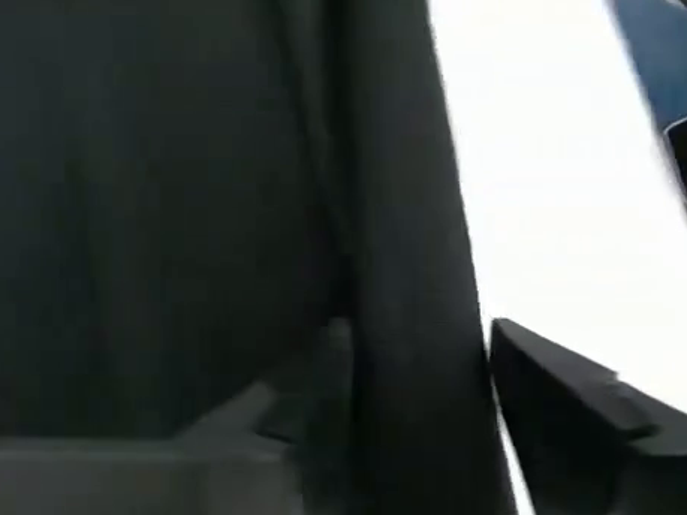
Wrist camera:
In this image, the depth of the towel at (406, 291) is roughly 101 millimetres.
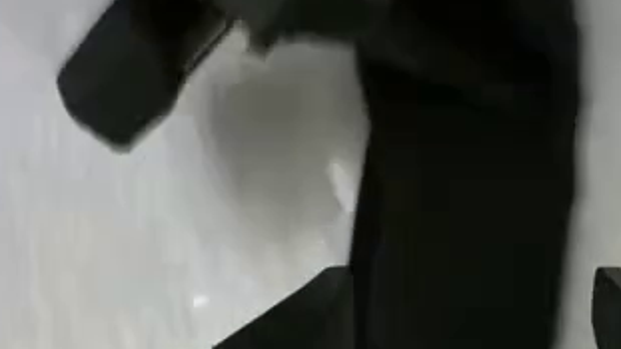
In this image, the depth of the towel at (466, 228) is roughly 211 millimetres.
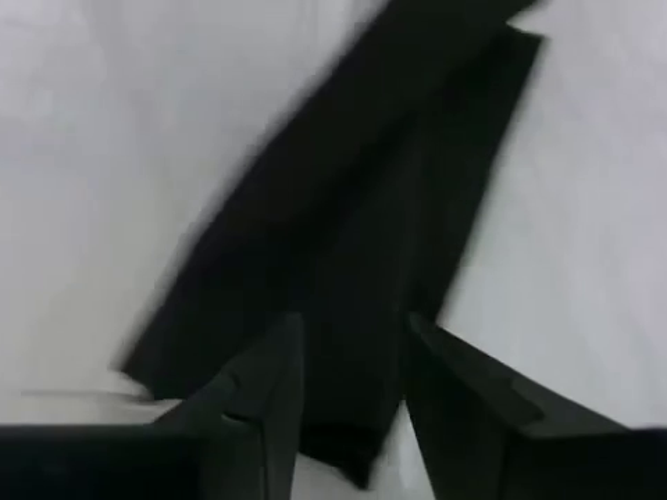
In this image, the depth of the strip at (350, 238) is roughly 173 millimetres.
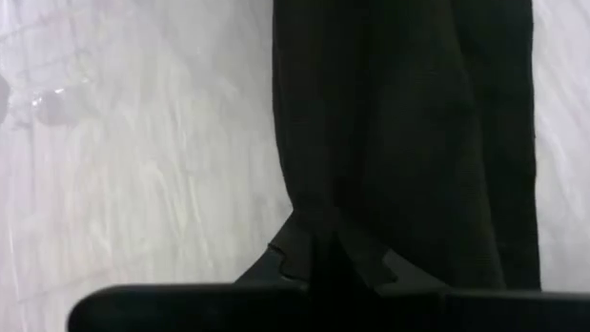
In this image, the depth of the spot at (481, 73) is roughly 123 millimetres.
